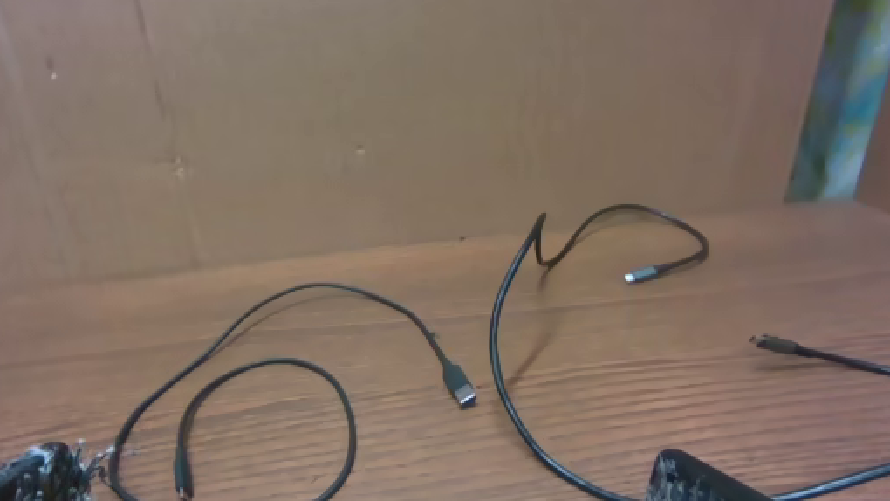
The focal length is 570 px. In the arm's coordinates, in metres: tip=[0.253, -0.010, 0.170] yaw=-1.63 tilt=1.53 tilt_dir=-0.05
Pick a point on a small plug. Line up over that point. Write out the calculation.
Small plug: at (458, 383)
Spot straight below the gripper: below the image
Error right in the image ≈ 0.038 m
Error up in the image ≈ 0.248 m
Image right, in the arm's axes = (cos(yaw), sin(yaw)) = (cos(-1.63), sin(-1.63)) = (-0.059, -0.998)
Image up, in the arm's axes = (-sin(yaw), cos(yaw)) = (0.998, -0.059)
Move = error right × image right + error up × image up = 0.038 × (-0.059, -0.998) + 0.248 × (0.998, -0.059) = (0.245, -0.053) m
Goal = tip + move = (0.253, -0.010) + (0.245, -0.053) = (0.498, -0.063) m
Distance to move = √(0.245² + (-0.053)²) = 0.251 m
Lined up before moving (within 0.02 m)? 0.251 ≥ 0.02, so no
